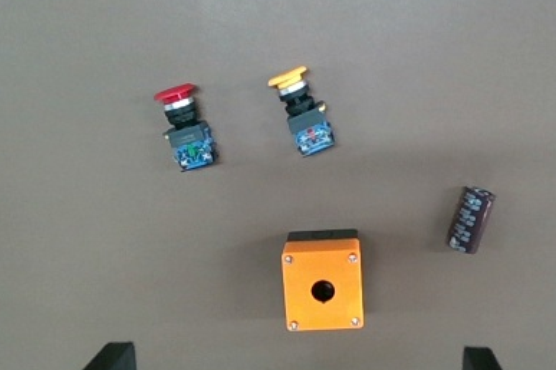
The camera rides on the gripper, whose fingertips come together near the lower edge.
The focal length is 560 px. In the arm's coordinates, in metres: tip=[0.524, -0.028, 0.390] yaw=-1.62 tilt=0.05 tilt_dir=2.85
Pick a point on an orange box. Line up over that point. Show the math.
Orange box: pixel (319, 260)
Going straight down, the gripper lands at: (330, 155)
Offset right in the image ~ -0.011 m
Offset up in the image ~ -0.087 m
Image right, in the arm's axes = (cos(yaw), sin(yaw)) = (cos(-1.62), sin(-1.62)) = (-0.049, -0.999)
Image up, in the arm's axes = (-sin(yaw), cos(yaw)) = (0.999, -0.049)
Move = offset right * image right + offset up * image up = -0.011 * (-0.049, -0.999) + (-0.087) * (0.999, -0.049) = (-0.086, 0.015) m
Target = tip + move = (0.524, -0.028) + (-0.086, 0.015) = (0.438, -0.013) m
Length of the move = sqrt((-0.086)**2 + 0.015**2) = 0.087 m
Lined up to begin with (within 0.02 m)? 0.087 >= 0.02, so no
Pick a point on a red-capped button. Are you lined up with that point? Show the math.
Red-capped button: pixel (173, 95)
Going straight down, the gripper lands at: (330, 155)
Offset right in the image ~ -0.142 m
Offset up in the image ~ 0.063 m
Image right, in the arm's axes = (cos(yaw), sin(yaw)) = (cos(-1.62), sin(-1.62)) = (-0.049, -0.999)
Image up, in the arm's axes = (-sin(yaw), cos(yaw)) = (0.999, -0.049)
Move = offset right * image right + offset up * image up = -0.142 * (-0.049, -0.999) + 0.063 * (0.999, -0.049) = (0.070, 0.139) m
Target = tip + move = (0.524, -0.028) + (0.070, 0.139) = (0.594, 0.111) m
Length of the move = sqrt(0.070**2 + 0.139**2) = 0.156 m
Lined up (within 0.02 m)? 0.156 >= 0.02, so no
